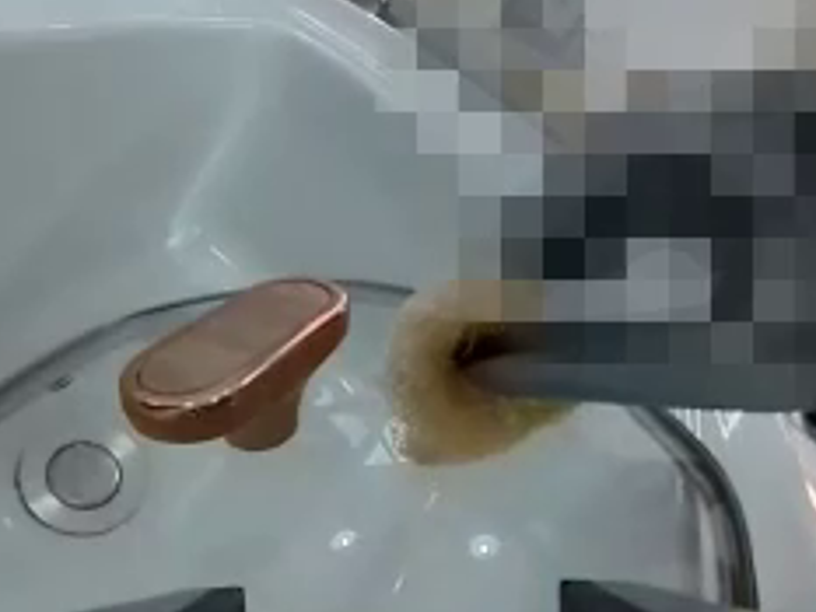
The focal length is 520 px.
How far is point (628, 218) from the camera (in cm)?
13.8
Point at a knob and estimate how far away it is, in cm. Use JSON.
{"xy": [236, 358], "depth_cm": 12.6}
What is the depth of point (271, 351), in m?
0.130
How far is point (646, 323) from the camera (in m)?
0.135
